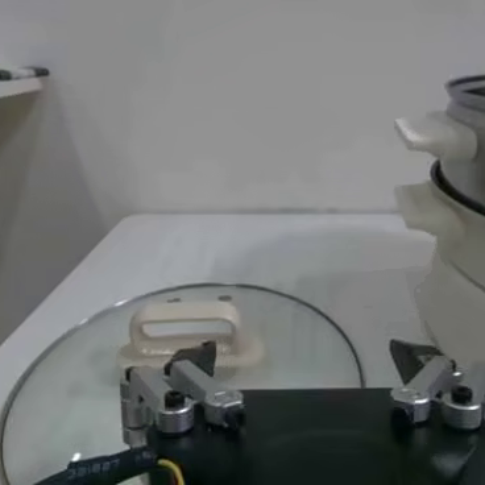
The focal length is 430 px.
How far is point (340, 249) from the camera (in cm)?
56.3
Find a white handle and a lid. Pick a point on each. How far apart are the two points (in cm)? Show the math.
White handle: pixel (434, 135), depth ≈ 29.7 cm
Lid: pixel (59, 423), depth ≈ 31.9 cm
Offset in the image plane ≈ 34.0 cm
Depth offset = 31.9 - 29.7 = 2.2 cm
Total distance = √(offset in the image plane² + depth offset²) = √(34.0² + 2.2²) = 34.1 cm
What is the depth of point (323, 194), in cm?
66.5
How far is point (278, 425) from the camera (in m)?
0.15
